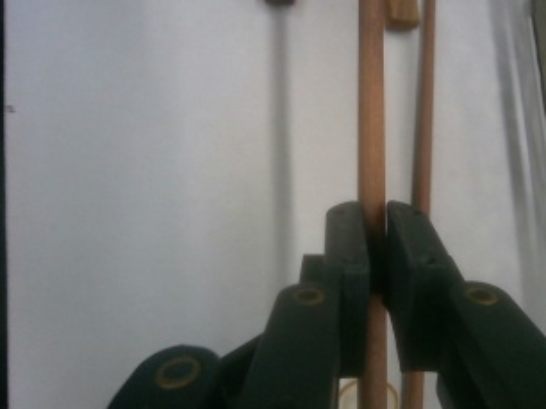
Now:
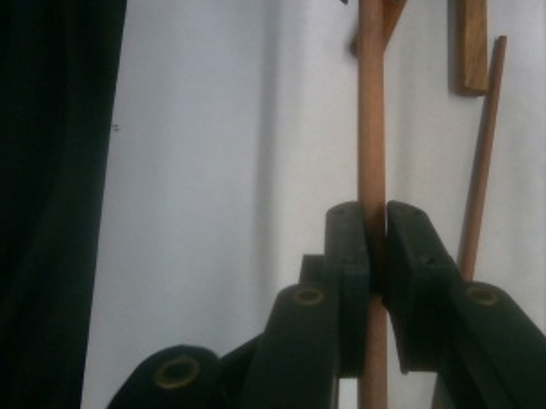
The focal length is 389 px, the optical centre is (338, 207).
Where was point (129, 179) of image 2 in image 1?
[32, 162]
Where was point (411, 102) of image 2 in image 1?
[338, 45]
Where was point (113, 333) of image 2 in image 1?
[34, 329]
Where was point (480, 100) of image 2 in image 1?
[415, 35]
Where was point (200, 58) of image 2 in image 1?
[96, 24]
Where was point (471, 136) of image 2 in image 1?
[410, 74]
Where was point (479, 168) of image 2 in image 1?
[422, 107]
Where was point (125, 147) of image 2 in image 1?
[24, 128]
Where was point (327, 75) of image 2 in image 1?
[240, 27]
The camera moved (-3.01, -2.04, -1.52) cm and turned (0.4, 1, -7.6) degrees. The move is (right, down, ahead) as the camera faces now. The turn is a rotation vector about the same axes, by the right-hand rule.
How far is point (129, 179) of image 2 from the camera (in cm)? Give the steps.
In image 1: (32, 162)
Lens distortion: small
Without the rotation = (32, 162) rotated by (-0.4, -1, 7.6) degrees = (30, 123)
Disparity in x = 30 - 129 = -99 px
Pixels from centre = 30 - 338 = -308 px
Depth = (focal length × move right - pixels from centre × move ahead) / disparity = (389 × (-3.01) - (-308) × (-1.52)) / (-99) = (-1170.89 - 468.16) / (-99) = -1639.05 / (-99) = 16.6 cm
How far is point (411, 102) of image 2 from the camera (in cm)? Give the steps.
In image 1: (338, 45)
Lens distortion: small
Without the rotation = (338, 45) rotated by (-0.4, -1, 7.6) degrees = (352, 49)
Disparity in x = 352 - 411 = -59 px
Pixels from centre = 352 - 338 = 14 px
Depth = (focal length × move right - pixels from centre × move ahead) / disparity = (389 × (-3.01) - 14 × (-1.52)) / (-59) = (-1170.89 - (-21.28)) / (-59) = -1149.61 / (-59) = 19.5 cm
